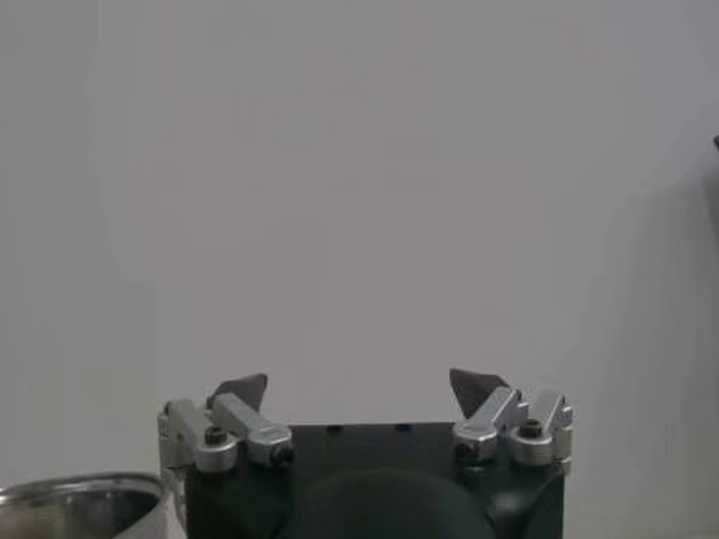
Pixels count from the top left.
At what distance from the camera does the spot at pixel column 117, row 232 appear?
58.2 cm
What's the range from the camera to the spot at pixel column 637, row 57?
65.7 cm
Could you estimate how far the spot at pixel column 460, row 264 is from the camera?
61.3 cm
